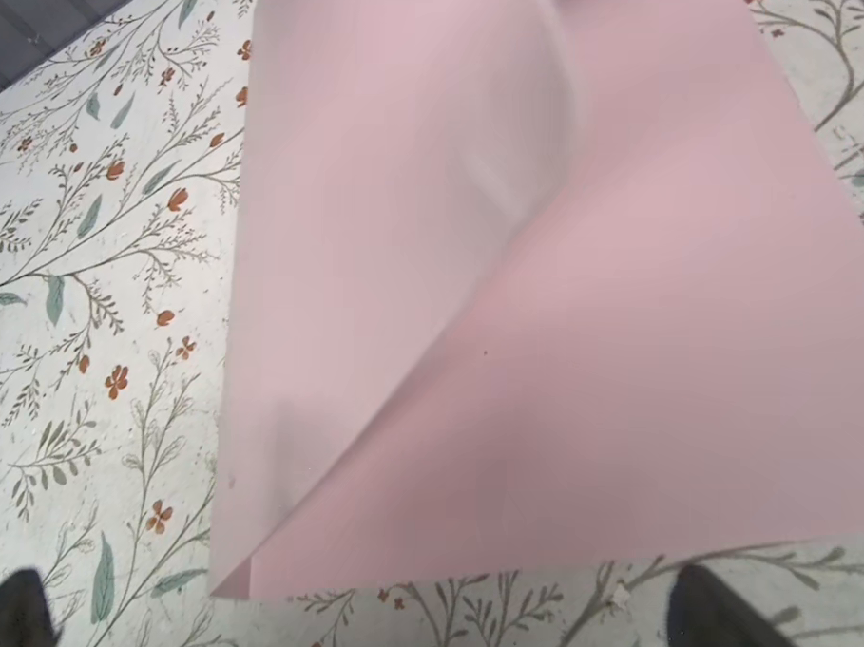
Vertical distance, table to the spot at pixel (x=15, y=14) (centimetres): 2.4
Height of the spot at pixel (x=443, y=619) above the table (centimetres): 0.0
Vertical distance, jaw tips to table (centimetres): 13.8
